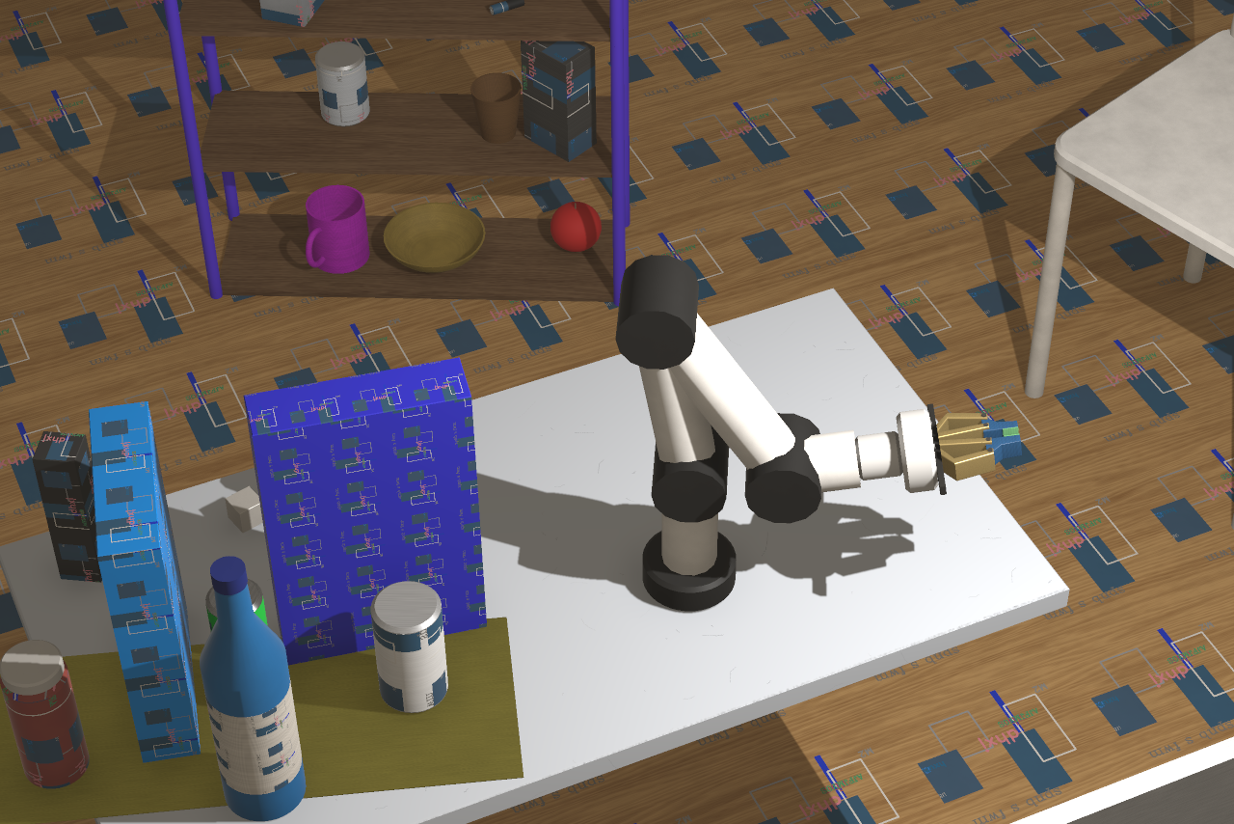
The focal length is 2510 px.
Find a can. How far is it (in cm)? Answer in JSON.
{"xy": [410, 646], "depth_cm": 233.8}
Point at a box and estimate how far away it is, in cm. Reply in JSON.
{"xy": [143, 581], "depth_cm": 220.2}
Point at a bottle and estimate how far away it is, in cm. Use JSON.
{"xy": [250, 703], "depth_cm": 220.2}
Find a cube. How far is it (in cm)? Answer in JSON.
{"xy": [244, 509], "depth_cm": 256.8}
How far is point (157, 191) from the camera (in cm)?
411.2
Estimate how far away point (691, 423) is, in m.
2.349
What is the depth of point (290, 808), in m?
2.322
